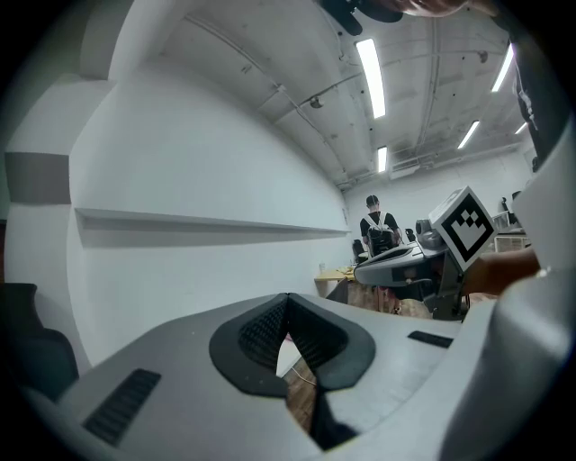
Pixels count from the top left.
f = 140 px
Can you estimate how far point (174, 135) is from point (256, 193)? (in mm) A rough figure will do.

Approximately 738mm

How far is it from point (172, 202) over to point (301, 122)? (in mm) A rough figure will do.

Approximately 2160mm

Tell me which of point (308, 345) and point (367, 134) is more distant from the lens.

Point (367, 134)

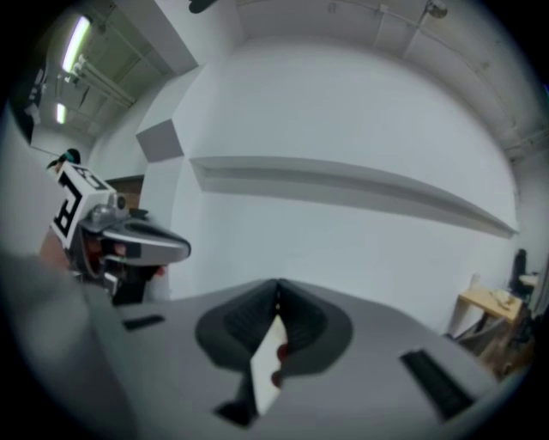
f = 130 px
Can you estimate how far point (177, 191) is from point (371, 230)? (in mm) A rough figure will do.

Approximately 1013mm

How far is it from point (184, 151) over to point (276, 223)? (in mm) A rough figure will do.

Approximately 612mm

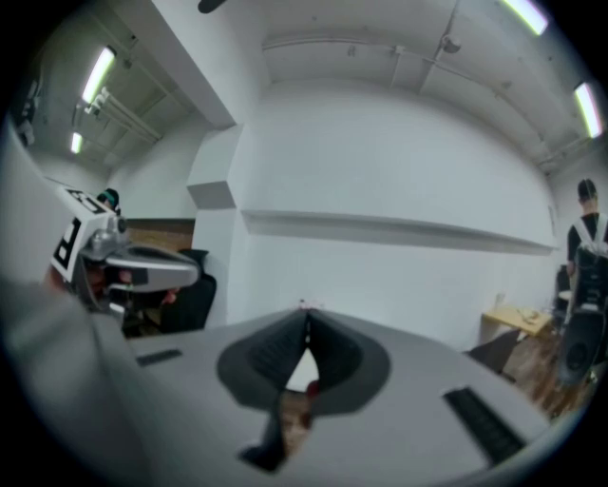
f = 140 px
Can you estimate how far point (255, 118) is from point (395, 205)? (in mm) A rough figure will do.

Approximately 1413mm

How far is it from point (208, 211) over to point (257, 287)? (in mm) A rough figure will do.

Approximately 686mm

